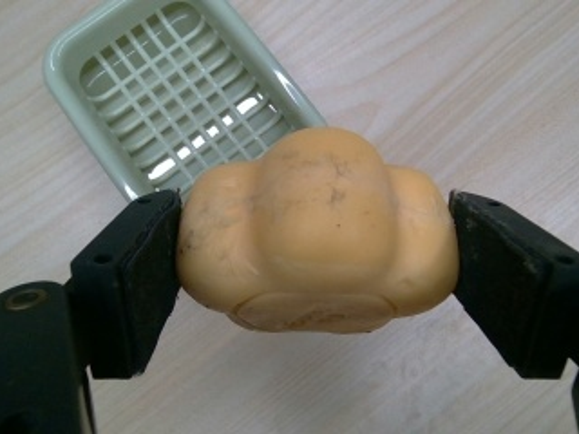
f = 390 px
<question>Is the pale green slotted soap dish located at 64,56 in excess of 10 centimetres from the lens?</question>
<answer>yes</answer>
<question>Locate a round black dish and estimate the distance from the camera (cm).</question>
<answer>can't see any round black dish</answer>
